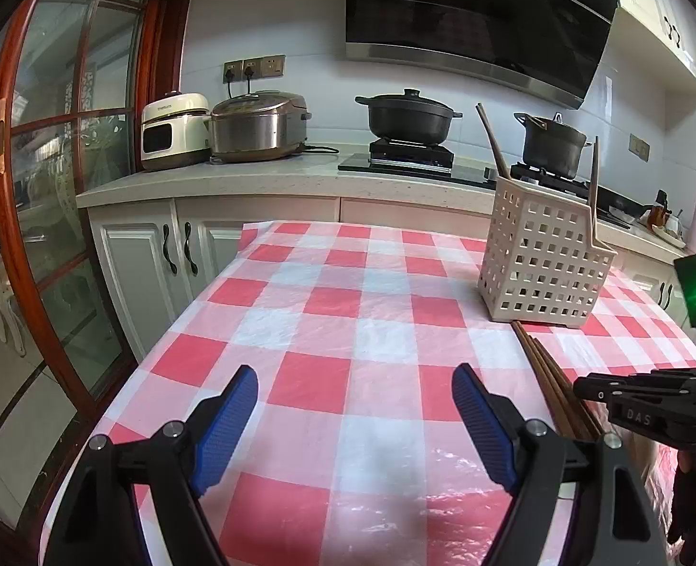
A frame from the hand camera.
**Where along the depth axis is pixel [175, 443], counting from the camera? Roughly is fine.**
Maybe 6 cm.

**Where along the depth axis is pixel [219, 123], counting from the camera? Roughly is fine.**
Maybe 65 cm.

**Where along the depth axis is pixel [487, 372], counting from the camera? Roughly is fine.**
Maybe 23 cm.

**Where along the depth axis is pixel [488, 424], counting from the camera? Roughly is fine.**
Maybe 8 cm.

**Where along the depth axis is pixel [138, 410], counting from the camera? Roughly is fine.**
Maybe 17 cm.

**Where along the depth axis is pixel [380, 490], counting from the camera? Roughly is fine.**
Maybe 14 cm.

